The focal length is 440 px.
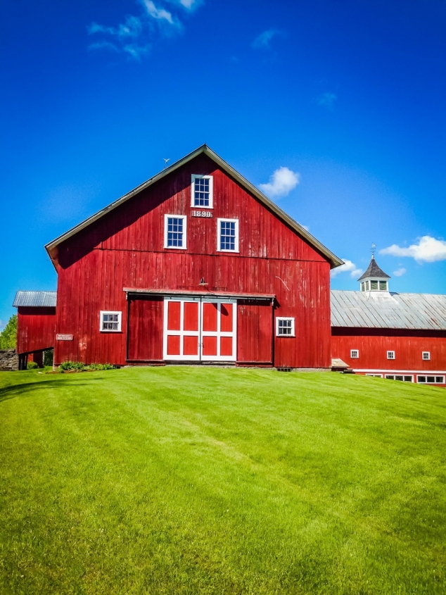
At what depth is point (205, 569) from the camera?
15.0 ft

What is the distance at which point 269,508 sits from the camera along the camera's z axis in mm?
5867

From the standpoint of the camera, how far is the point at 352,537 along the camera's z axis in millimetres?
5297

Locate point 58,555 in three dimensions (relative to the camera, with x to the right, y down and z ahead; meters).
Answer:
(-1.76, 2.74, 4.72)

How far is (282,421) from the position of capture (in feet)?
32.0

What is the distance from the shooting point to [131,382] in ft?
48.5

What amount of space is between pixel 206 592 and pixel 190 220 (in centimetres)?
1811

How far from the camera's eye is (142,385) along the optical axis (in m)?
14.1

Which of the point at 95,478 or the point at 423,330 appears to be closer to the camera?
the point at 95,478

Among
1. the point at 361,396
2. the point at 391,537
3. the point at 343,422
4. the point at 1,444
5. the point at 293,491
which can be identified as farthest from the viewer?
the point at 361,396

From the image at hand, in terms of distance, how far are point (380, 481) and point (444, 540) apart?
149 cm

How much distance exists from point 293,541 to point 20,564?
117 inches

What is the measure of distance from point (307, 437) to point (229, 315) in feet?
41.0

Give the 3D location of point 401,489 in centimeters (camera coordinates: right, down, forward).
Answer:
(266, 285, 661)

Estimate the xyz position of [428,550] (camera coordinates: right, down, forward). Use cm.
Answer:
(238, 293, 515)

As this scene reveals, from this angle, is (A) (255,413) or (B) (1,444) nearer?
(B) (1,444)

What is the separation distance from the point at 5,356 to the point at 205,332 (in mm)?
17196

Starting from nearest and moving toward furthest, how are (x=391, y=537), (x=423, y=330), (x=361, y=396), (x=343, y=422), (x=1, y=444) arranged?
(x=391, y=537), (x=1, y=444), (x=343, y=422), (x=361, y=396), (x=423, y=330)

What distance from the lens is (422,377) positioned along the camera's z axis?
33031mm

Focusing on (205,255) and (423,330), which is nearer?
(205,255)

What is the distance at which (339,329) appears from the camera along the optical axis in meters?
32.7

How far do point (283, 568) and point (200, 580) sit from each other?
0.89m

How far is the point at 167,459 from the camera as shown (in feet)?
23.9
